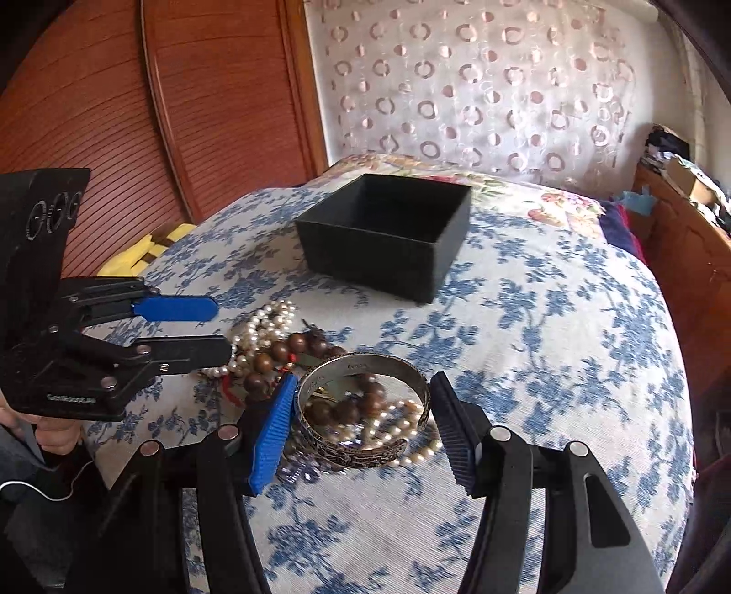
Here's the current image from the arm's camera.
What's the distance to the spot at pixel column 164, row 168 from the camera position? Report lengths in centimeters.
68.1 cm
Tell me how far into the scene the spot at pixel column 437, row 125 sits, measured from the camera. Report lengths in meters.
1.672 m
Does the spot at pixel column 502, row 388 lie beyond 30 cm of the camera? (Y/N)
N
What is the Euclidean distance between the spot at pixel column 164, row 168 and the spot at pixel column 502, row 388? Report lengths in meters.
1.056 m
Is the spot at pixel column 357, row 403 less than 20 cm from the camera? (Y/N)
Y
